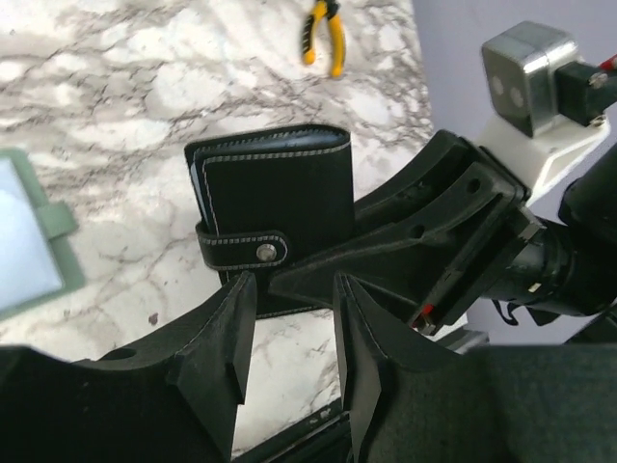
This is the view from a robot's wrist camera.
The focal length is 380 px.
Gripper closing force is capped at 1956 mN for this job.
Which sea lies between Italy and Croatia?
The Adriatic Sea lies between Italy and Croatia.
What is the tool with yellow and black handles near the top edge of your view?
It looks like a pair of pliers or cutters.
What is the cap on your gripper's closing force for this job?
1956 mN
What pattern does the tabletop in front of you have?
It has a white marble pattern with grey and brownish veins.
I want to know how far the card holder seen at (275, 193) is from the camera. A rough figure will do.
Approximately 17cm
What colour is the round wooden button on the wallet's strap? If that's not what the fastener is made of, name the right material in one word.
Metal
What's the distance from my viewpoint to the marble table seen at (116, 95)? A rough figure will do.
Approximately 30cm
